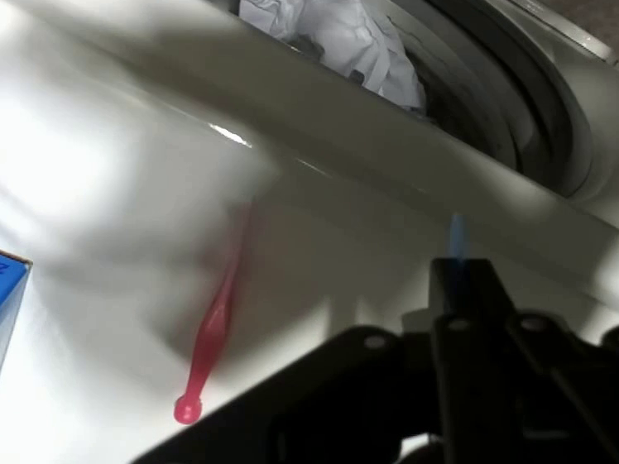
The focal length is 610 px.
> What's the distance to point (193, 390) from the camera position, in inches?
Roughly 15.1in
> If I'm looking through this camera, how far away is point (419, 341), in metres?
Roughly 0.130m
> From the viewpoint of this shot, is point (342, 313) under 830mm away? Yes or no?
Yes
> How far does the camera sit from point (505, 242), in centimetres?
Roughly 36.2cm
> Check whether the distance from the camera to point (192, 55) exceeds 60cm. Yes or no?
No
